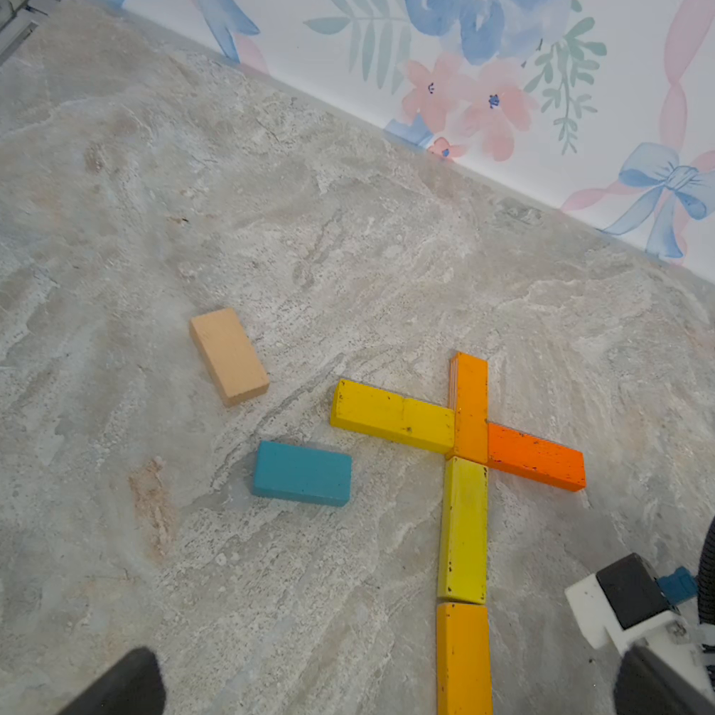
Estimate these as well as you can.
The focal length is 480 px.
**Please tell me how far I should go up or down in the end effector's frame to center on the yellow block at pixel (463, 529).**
Down by 0.131 m.

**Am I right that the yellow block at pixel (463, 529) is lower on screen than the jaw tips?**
No.

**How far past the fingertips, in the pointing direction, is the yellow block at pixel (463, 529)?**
0.183 m.

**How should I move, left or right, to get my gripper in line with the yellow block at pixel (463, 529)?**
Right.

